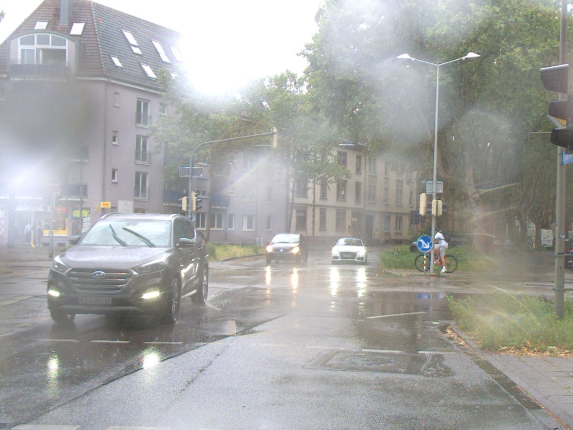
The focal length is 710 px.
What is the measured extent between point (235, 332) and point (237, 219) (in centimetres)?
5673

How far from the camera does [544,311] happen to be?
1130 centimetres

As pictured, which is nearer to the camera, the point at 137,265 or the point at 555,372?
the point at 555,372

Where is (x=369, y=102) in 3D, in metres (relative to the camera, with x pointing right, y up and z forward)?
(3.93, 5.05, 33.40)

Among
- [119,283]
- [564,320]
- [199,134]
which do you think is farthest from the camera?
[199,134]

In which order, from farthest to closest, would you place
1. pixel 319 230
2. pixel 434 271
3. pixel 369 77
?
pixel 319 230
pixel 369 77
pixel 434 271

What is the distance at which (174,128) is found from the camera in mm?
60023

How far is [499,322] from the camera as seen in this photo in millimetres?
10508

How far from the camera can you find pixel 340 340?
31.6 feet

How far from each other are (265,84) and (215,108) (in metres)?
5.43

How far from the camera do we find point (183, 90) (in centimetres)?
5556

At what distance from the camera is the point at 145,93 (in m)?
57.4

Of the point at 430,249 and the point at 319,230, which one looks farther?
the point at 319,230

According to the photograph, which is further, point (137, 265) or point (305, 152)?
point (305, 152)

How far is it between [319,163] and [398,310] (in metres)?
41.8

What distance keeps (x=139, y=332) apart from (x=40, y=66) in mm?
46968

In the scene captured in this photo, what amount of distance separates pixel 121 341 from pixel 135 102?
4830 centimetres

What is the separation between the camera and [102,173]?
54052mm

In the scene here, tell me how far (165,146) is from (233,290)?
4392 cm

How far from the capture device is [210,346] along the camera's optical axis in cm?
908

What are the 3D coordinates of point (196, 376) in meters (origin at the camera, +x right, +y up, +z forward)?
(-0.91, -1.55, 7.19)

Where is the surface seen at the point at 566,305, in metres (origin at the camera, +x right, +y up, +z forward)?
(4.53, -1.40, 11.15)

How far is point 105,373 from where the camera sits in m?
10.6
